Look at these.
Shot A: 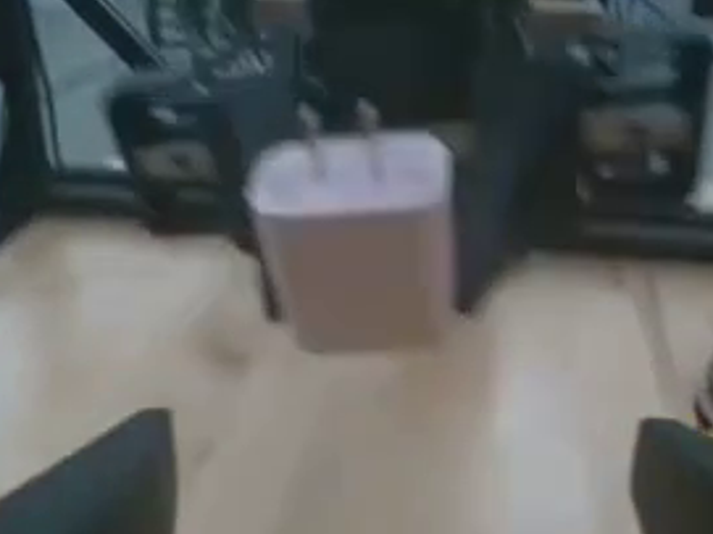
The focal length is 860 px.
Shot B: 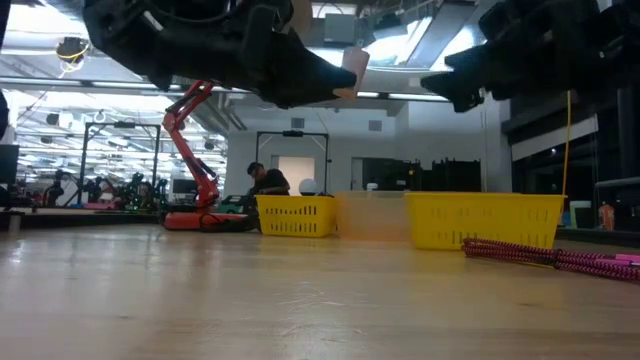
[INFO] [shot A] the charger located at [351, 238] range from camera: 185 mm
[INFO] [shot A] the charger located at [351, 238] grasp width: 42 mm
